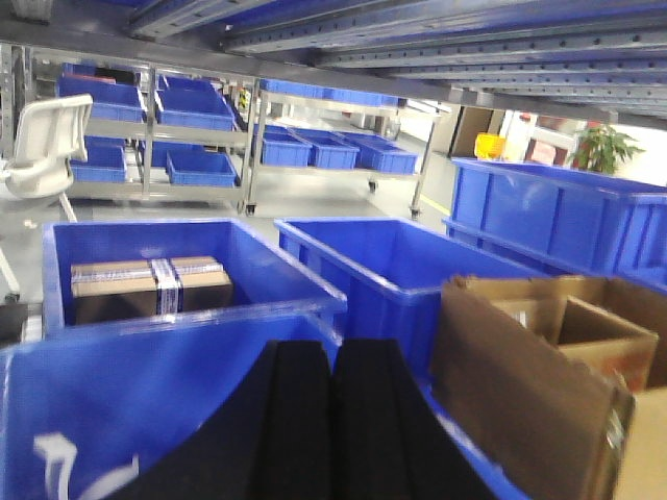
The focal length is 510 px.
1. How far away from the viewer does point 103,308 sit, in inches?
32.7 in
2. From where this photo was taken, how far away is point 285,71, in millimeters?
940 mm
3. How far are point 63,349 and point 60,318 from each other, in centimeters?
6.4 cm
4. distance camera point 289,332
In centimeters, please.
62.8 cm
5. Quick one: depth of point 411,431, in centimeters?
8.6 cm
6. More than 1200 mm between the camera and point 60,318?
no
